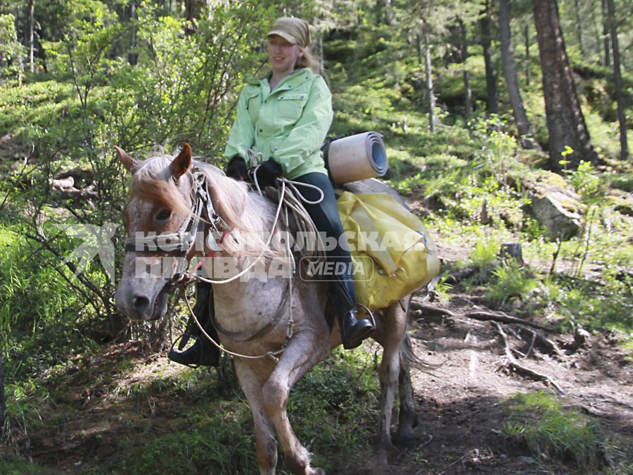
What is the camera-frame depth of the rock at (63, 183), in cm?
766.0
